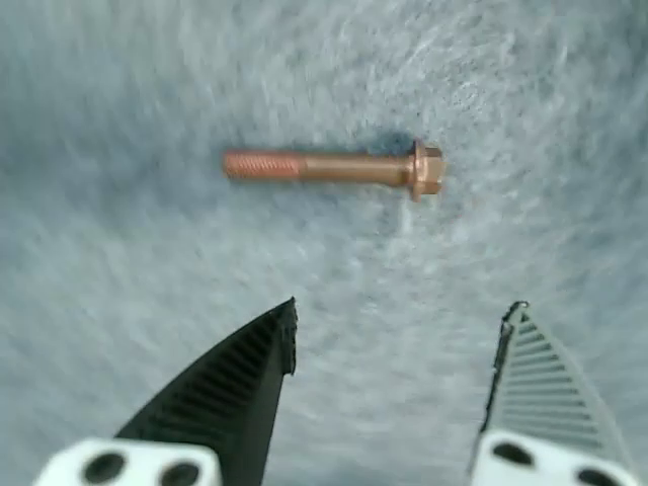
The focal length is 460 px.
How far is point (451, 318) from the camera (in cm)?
18.0
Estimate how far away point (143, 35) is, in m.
0.146
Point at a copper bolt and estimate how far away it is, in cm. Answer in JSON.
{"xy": [330, 166], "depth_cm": 15.2}
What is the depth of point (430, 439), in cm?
20.2
